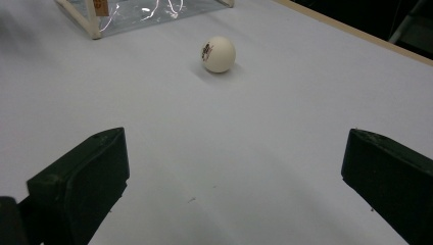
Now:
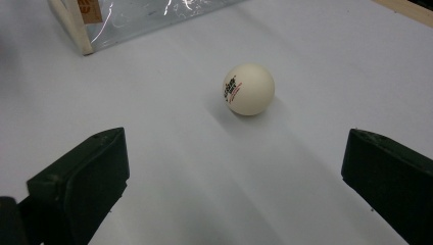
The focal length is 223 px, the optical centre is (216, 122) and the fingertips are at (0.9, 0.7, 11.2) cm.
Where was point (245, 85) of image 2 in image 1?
[216, 47]
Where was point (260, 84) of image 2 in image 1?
[226, 48]
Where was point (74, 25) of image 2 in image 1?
[84, 17]
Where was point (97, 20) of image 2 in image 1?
[104, 14]
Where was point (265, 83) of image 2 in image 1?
[228, 47]
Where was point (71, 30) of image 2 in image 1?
[81, 21]
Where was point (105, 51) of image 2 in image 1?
[110, 37]
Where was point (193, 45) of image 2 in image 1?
[177, 35]
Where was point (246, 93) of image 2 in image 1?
[216, 53]
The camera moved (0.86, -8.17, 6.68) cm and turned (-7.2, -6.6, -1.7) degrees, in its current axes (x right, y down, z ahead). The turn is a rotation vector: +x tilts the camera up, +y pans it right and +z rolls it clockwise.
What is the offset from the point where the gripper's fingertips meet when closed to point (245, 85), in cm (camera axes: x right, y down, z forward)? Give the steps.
In image 1: (216, 47)
Lens distortion: small
With the camera's turn undone = (216, 47) rotated by (7.2, 6.6, 1.7) degrees = (245, 14)
Disparity in y = 14 − 85 = -71 px
Pixels from centre = 14 − 122 = -108 px
Depth = (focal length × move down − pixels from centre × move ahead) ÷ disparity = (223 × (-8.17) − (-108) × 6.68) ÷ (-71) = (-1821.91 − (-721.44)) ÷ (-71) = -1100.47 ÷ (-71) = 15.5 cm
Right of the camera = (x − centre x) × depth ÷ focal length = (245 − 216) × 15.5 ÷ 223 = 2.0 cm
Down from the camera = (y − centre y) × depth ÷ focal length = (85 − 122) × 15.5 ÷ 223 = -2.6 cm
Offset = (right, down, depth) − fingertips = (2.0, -2.6, 15.5) − (0.9, 0.7, 11.2) = (1.1, -3.3, 4.3) cm
If I closed now, would that point be between the fingertips? no
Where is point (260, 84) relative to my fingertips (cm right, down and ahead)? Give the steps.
In image 1: (226, 48)
Lens distortion: small
With the camera's turn undone = (226, 48) rotated by (7.2, 6.6, 1.7) degrees = (256, 15)
Disparity in y = 15 − 84 = -69 px
Pixels from centre = 15 − 122 = -107 px
Depth = (focal length × move down − pixels from centre × move ahead) ÷ disparity = (223 × (-8.17) − (-107) × 6.68) ÷ (-69) = (-1821.91 − (-714.76)) ÷ (-69) = -1107.15 ÷ (-69) = 16.0 cm
Right of the camera = (x − centre x) × depth ÷ focal length = (260 − 216) × 16.0 ÷ 223 = 3.2 cm
Down from the camera = (y − centre y) × depth ÷ focal length = (84 − 122) × 16.0 ÷ 223 = -2.7 cm
Offset = (right, down, depth) − fingertips = (3.2, -2.7, 16.0) − (0.9, 0.7, 11.2) = (2.3, -3.4, 4.8) cm
If I closed now, would that point be between the fingertips? no
